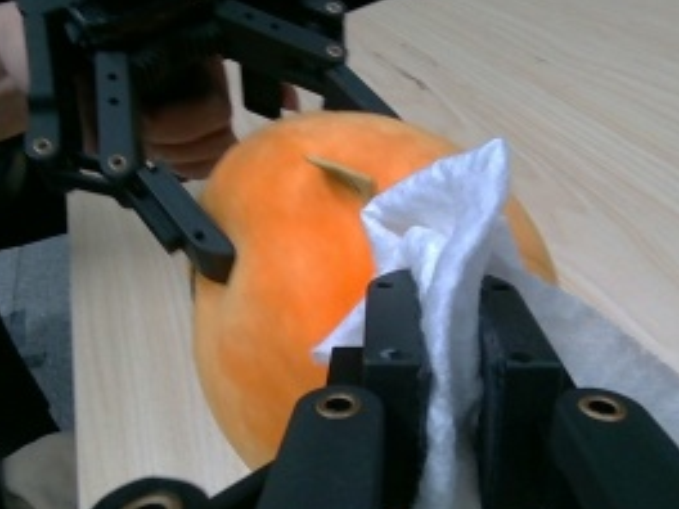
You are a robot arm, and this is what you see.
Give me the range from the camera to the point at [155, 248]. In inches, please. Answer in JSON.

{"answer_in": 13.2}

Tell me the distance from the camera to the point at [605, 278]. In inches, please. Answer in JSON.

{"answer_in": 9.2}

How far does the camera sit from the plush at [286, 263]? In inches, please. Answer in JSON.

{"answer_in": 5.5}

